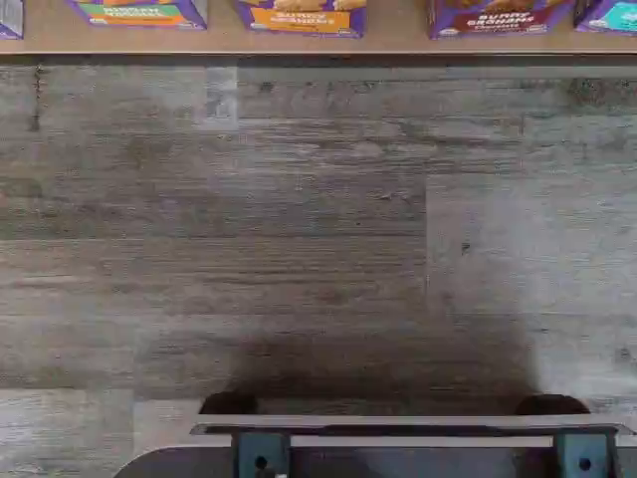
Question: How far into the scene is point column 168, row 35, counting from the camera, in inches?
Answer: Approx. 28.4 in.

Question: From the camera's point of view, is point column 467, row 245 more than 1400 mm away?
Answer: Nope.

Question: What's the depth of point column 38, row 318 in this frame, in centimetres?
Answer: Approx. 80.0 cm.

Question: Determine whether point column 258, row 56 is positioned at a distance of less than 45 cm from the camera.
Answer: Nope.

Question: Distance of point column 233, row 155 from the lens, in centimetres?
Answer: Approx. 79.1 cm.

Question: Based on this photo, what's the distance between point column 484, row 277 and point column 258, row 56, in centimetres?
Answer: Approx. 39.9 cm.

